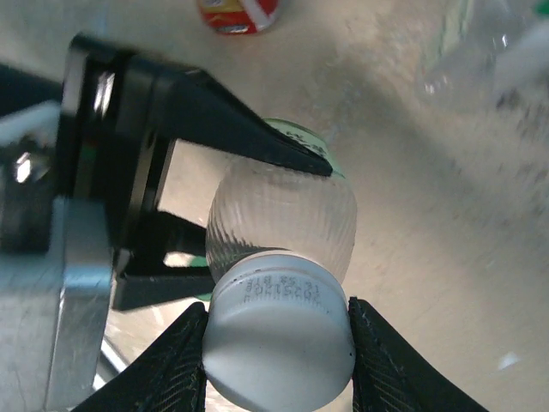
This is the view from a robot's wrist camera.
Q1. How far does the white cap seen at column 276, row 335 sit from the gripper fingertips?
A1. Approximately 1.8 cm

